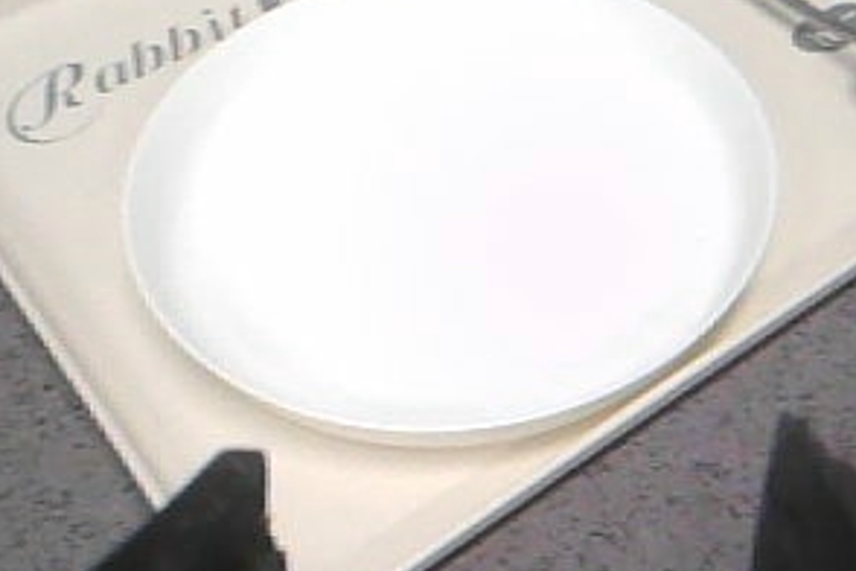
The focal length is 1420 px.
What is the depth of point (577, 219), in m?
0.407
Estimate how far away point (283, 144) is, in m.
0.431
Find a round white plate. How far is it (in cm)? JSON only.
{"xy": [452, 199], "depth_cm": 41.4}
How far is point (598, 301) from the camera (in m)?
0.386
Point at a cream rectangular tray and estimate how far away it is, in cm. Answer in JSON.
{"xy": [18, 91], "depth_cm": 45.6}
